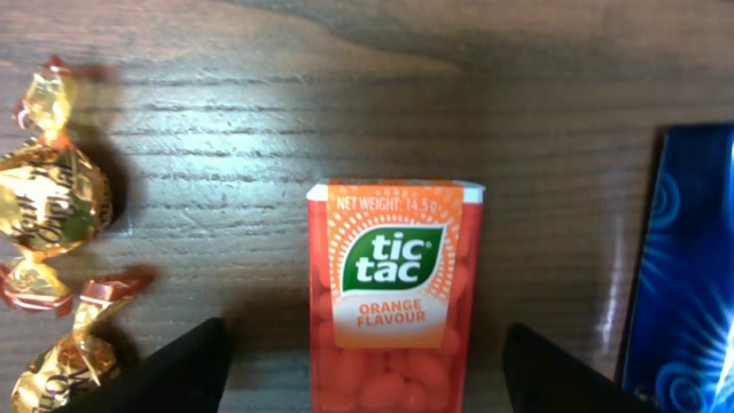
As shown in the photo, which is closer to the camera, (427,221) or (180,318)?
(427,221)

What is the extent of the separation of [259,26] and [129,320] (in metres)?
0.082

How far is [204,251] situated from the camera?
0.311 feet

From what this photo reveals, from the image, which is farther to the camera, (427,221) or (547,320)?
(547,320)

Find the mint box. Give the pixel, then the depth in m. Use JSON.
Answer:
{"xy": [395, 286], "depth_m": 0.079}

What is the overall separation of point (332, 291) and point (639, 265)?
8.7 centimetres

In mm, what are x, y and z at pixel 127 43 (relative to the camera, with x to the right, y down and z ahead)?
(-53, -38, 85)

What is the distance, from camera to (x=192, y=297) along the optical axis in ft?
0.317

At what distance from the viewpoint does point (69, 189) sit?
3.16 inches

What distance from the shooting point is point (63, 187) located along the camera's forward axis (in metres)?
0.080

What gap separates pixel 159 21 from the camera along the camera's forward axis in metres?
0.085

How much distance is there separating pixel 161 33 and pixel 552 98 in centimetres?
9.6

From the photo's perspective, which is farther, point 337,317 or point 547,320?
point 547,320

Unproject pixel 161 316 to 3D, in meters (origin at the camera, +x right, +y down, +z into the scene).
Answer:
(-0.052, 0.029, 0.097)

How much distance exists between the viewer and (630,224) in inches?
3.94

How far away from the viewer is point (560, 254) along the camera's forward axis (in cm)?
10.0

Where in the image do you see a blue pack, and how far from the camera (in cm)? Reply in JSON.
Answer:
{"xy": [688, 275], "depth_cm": 8.3}

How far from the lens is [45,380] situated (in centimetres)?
8.7

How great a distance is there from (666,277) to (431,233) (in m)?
0.060
